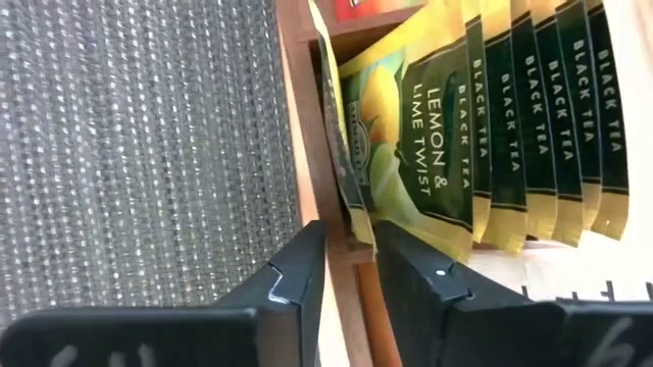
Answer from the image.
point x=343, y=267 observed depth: 4.4 in
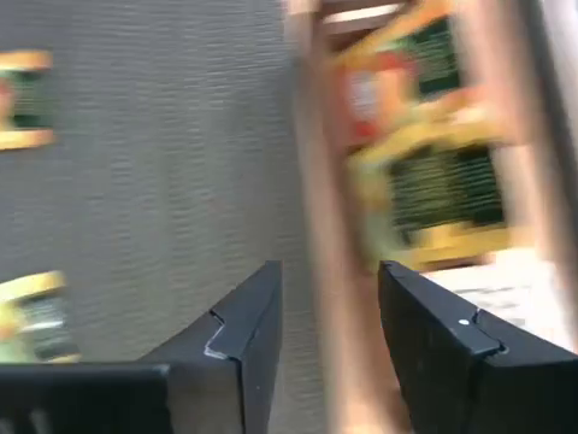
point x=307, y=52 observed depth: 10.9 in
